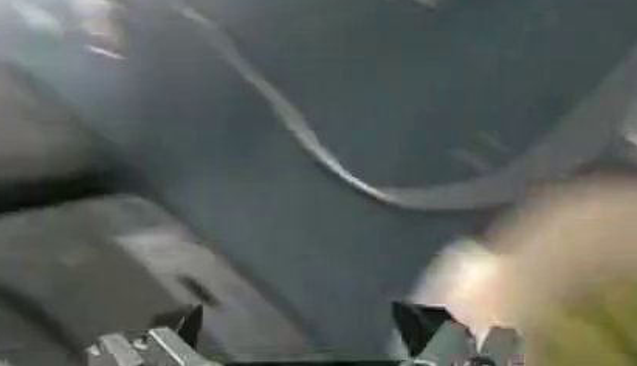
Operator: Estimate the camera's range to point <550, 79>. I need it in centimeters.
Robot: 50
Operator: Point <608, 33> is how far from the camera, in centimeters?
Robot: 46
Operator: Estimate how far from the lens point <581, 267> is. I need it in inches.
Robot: 20
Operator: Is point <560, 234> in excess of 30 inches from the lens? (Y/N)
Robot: N
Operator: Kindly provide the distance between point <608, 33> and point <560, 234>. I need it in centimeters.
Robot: 18
